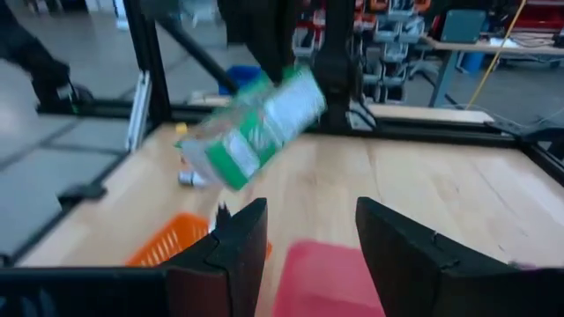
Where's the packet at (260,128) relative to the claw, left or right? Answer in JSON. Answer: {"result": "left"}
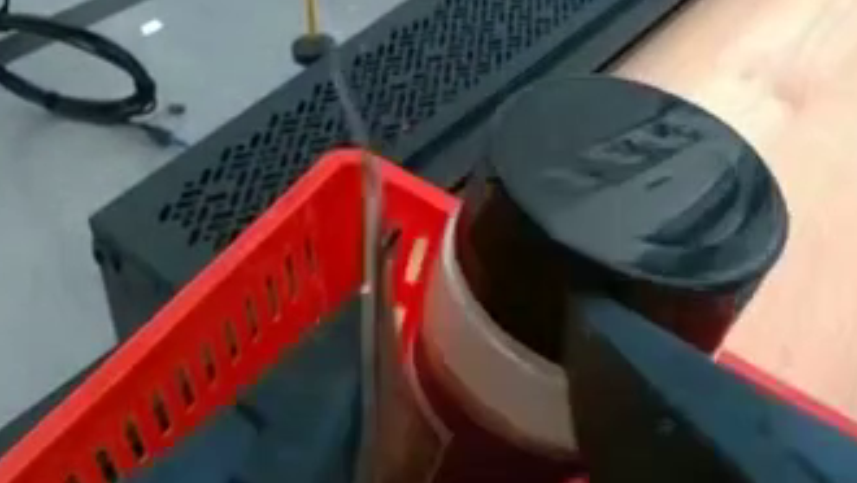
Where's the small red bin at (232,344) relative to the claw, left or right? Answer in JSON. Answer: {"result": "left"}
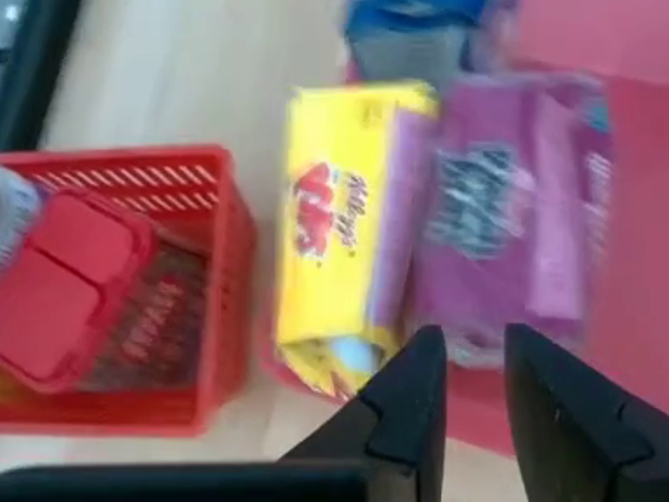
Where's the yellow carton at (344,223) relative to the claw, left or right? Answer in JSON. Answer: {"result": "left"}
